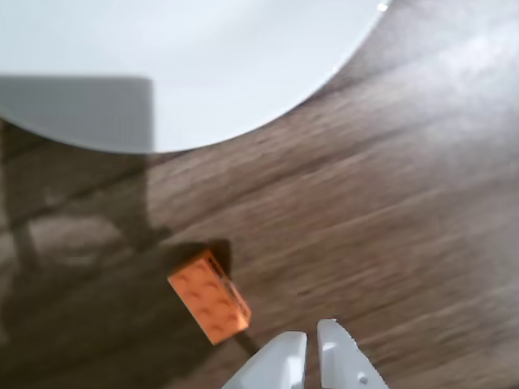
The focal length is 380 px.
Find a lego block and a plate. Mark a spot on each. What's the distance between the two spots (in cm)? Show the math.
Lego block: at (202, 284), depth: about 15.7 cm
Plate: at (113, 27), depth: about 15.2 cm
Offset across the image: about 10.8 cm
Depth offset = 15.7 - 15.2 = 0.5 cm
Distance = sqrt(offset across the image^2 + depth offset^2) = sqrt(10.8^2 + 0.5^2) = 10.8 cm
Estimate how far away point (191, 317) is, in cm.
17.6
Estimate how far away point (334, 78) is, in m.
0.16
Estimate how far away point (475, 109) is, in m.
0.16
